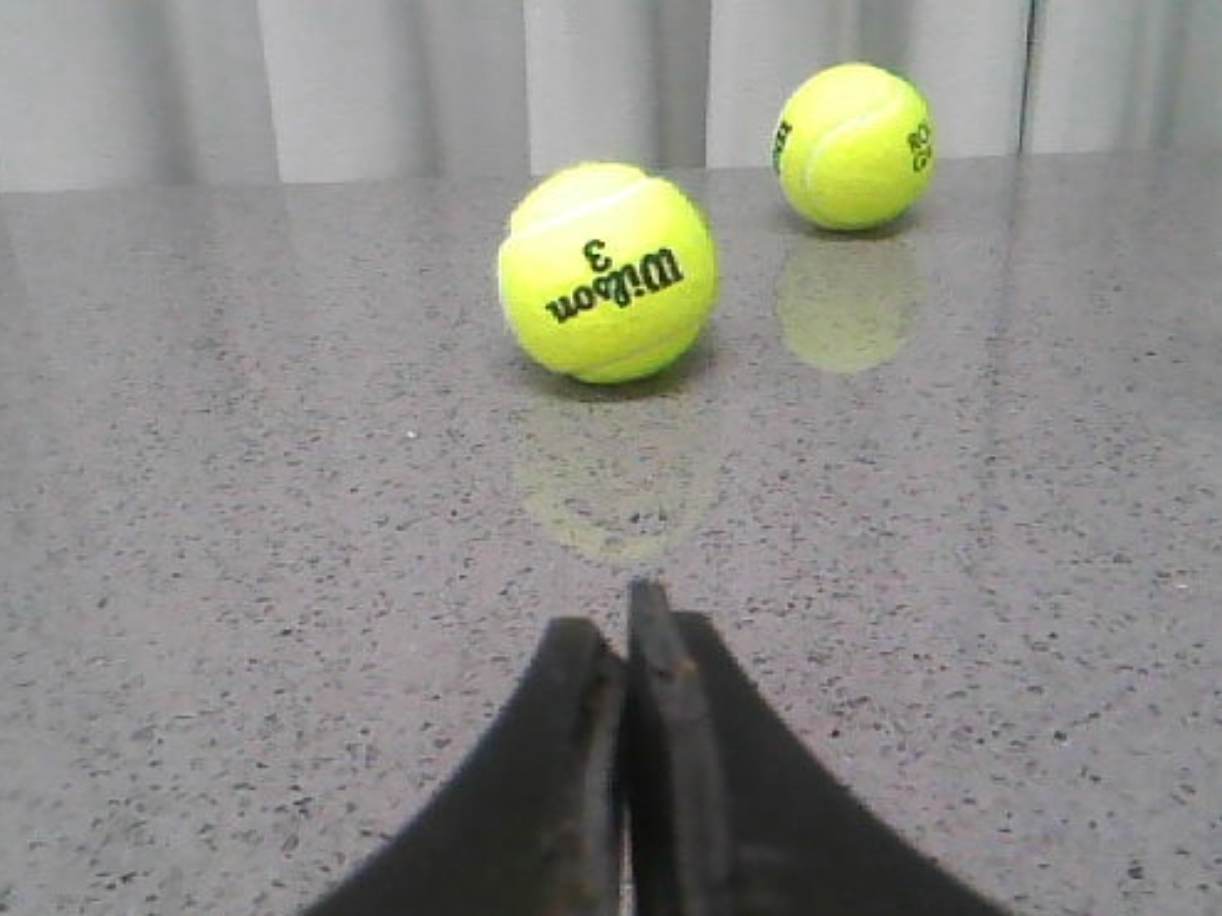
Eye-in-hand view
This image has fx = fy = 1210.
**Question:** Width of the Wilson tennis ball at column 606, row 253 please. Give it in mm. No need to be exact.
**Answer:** roughly 68 mm

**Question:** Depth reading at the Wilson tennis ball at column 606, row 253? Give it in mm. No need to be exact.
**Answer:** roughly 365 mm

